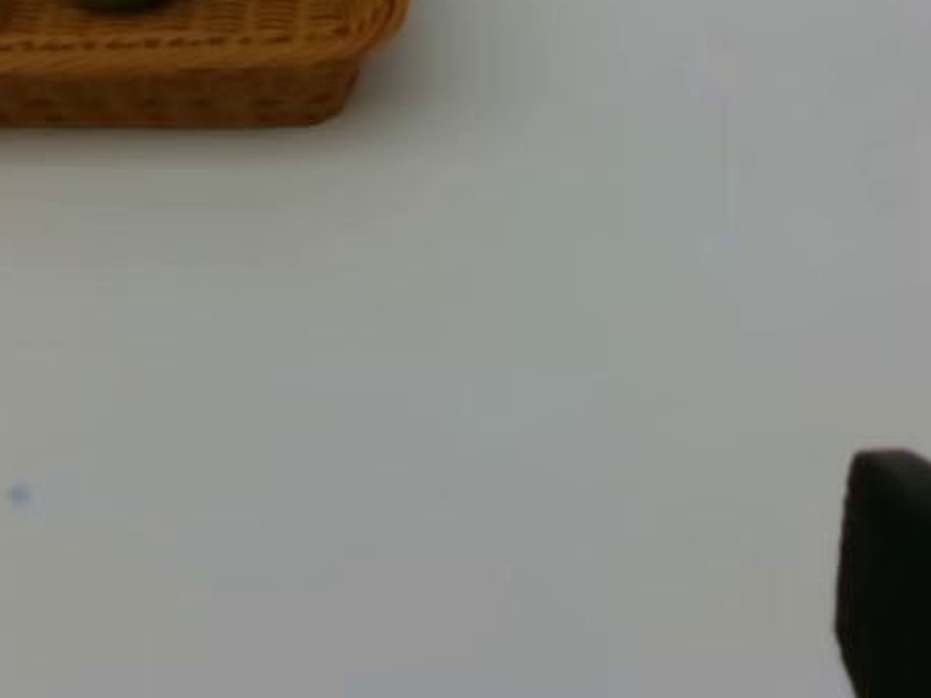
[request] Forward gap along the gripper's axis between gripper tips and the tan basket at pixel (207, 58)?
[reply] 384mm.
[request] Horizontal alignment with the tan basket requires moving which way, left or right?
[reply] Left.
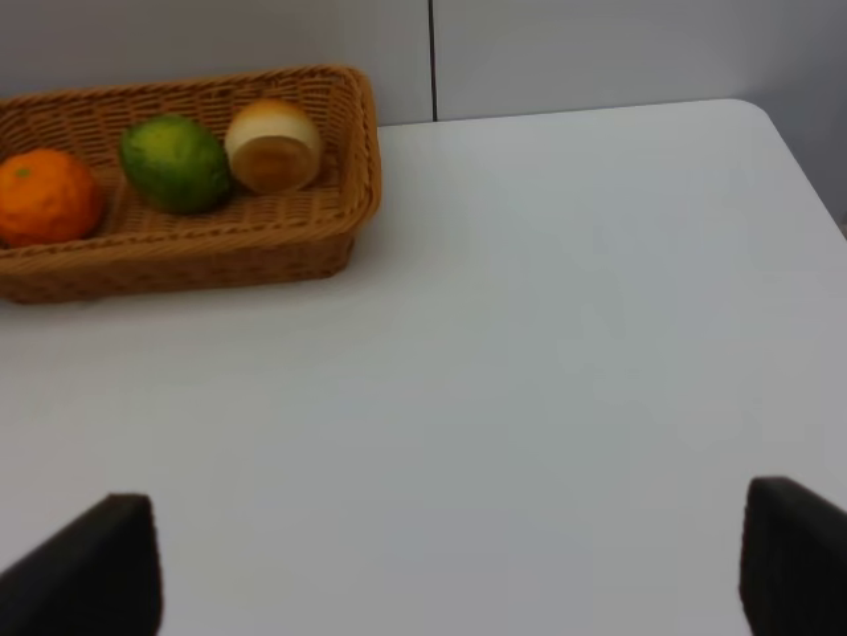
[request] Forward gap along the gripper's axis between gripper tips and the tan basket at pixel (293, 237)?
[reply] 371mm.
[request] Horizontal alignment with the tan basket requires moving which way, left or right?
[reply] Left.
